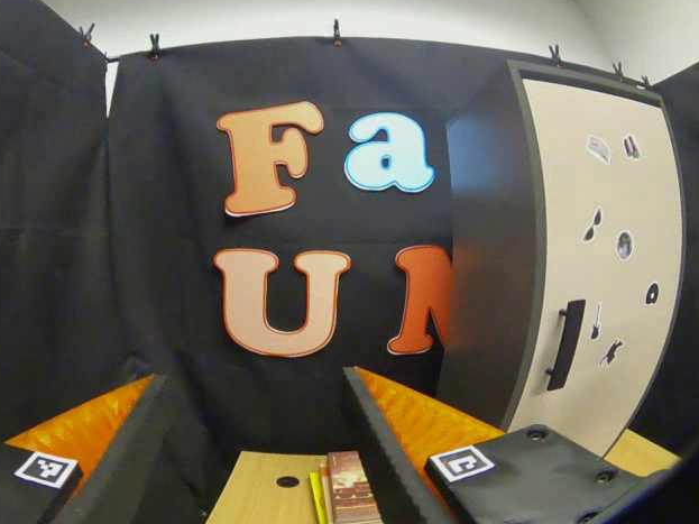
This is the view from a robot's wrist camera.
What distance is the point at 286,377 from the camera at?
91.0 cm
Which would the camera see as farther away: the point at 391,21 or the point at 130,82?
The point at 391,21
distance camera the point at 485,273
60.8 cm
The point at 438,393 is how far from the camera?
78.2 cm
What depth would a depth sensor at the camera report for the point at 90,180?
68.7 cm
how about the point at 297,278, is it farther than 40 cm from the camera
Yes
